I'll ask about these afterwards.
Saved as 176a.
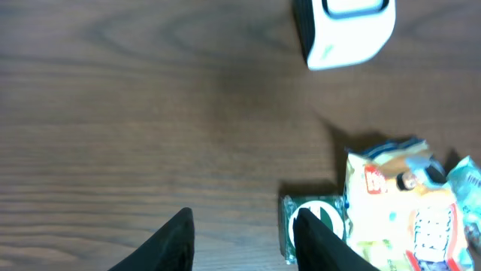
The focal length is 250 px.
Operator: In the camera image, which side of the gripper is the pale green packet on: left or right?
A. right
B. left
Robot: A. right
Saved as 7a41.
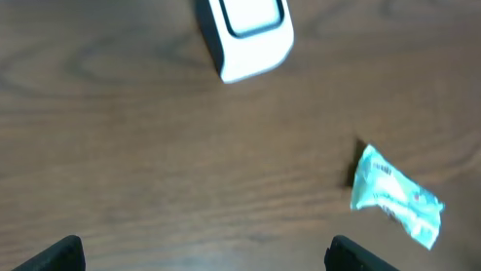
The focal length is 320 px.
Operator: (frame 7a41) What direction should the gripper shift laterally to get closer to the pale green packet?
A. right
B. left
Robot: A. right
